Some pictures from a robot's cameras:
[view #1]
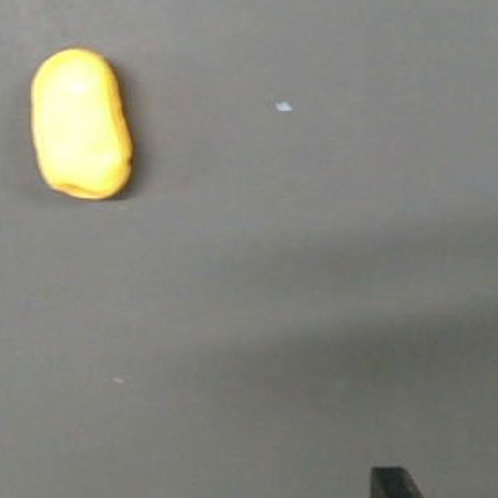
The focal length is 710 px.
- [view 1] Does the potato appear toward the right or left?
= left
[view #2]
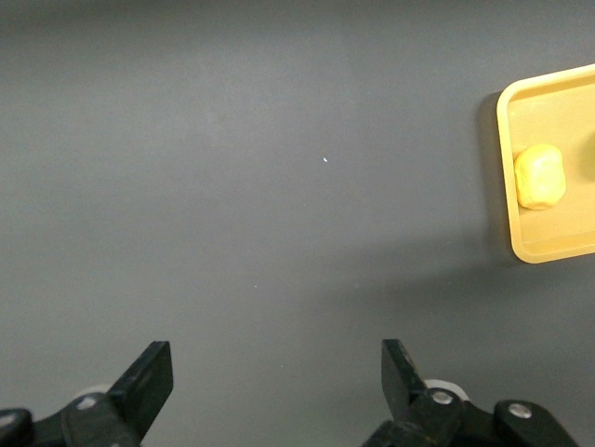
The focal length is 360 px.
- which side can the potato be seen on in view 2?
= right
